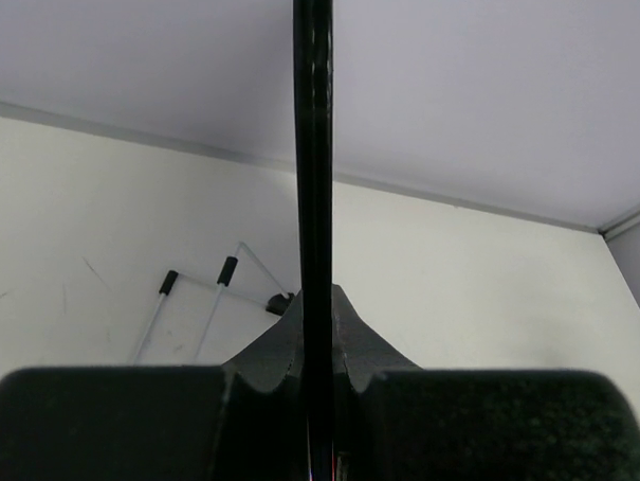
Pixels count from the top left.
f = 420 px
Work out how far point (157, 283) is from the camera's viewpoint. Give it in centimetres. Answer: 43.4
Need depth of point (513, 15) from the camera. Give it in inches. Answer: 17.8
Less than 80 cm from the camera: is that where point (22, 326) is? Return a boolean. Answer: true
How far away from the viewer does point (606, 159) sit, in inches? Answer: 27.0
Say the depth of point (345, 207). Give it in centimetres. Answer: 60.6
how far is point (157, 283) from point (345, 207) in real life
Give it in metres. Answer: 0.285
